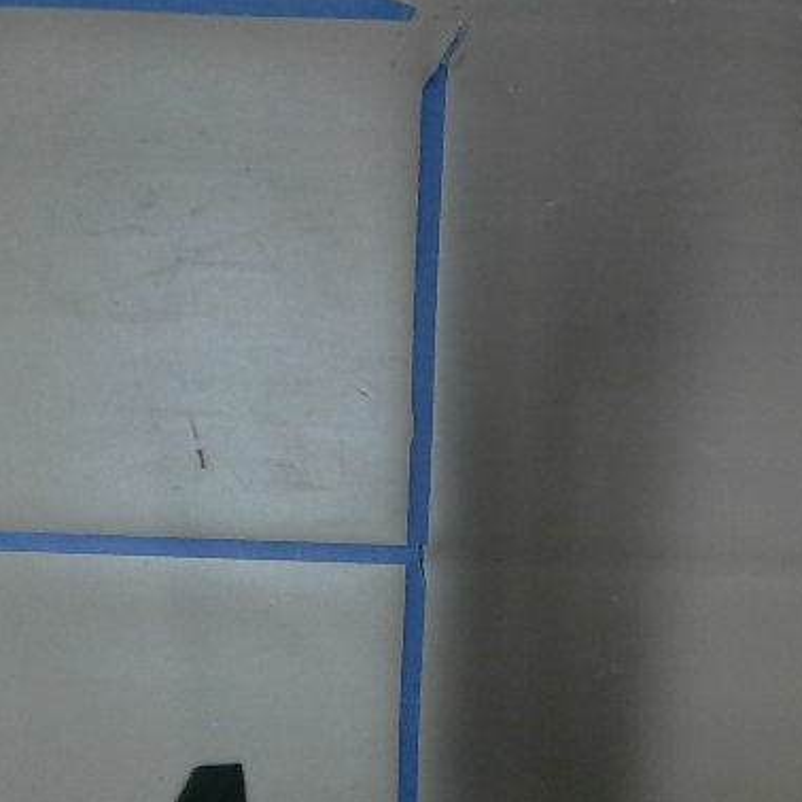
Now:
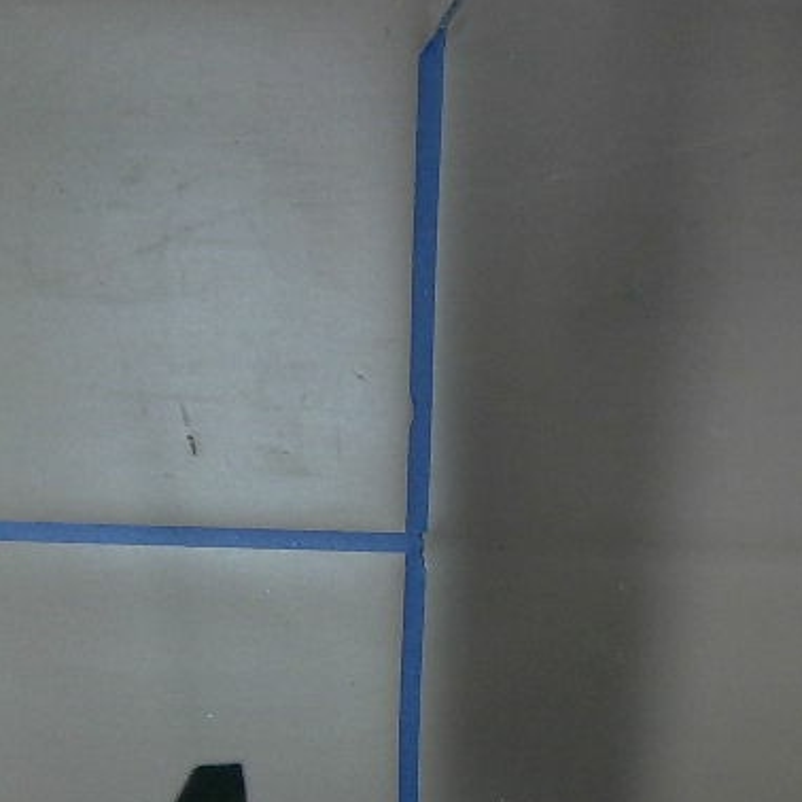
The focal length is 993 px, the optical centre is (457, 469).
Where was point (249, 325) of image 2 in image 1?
[257, 344]
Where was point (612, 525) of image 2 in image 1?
[606, 538]
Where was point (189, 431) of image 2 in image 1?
[199, 446]
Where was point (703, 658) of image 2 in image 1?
[695, 669]
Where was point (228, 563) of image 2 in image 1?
[234, 574]
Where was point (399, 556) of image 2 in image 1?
[400, 568]
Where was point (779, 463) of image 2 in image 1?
[767, 479]
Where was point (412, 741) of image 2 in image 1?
[412, 750]
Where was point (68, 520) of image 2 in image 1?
[80, 532]
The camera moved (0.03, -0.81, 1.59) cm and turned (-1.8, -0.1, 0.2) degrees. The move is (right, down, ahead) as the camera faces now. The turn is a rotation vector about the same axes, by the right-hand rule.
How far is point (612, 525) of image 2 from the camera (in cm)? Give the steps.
Same point in image 1: (606, 538)
Lens distortion: small
With the camera's turn undone = (606, 538) rotated by (1.8, 0.1, -0.2) degrees = (608, 506)
Parallax in y = 506 - 525 = -19 px
Pixels from centre = 506 - 469 = 37 px
Depth = (focal length * move down - pixels from centre * move ahead) / parallax = (993 * (-0.81) - 37 * 1.59) / (-19) = (-804.33 - 58.83) / (-19) = -863.16 / (-19) = 45.4 cm
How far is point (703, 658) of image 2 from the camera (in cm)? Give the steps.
Same point in image 1: (695, 669)
Lens distortion: small
With the camera's turn undone = (695, 669) rotated by (1.8, 0.1, -0.2) degrees = (696, 636)
Parallax in y = 636 - 658 = -22 px
Pixels from centre = 636 - 469 = 167 px
Depth = (focal length * move down - pixels from centre * move ahead) / parallax = (993 * (-0.81) - 167 * 1.59) / (-22) = (-804.33 - 265.53) / (-22) = -1069.86 / (-22) = 48.6 cm
